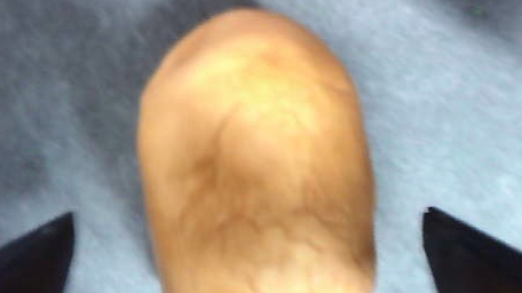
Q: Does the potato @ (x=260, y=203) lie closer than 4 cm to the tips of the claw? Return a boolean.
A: True
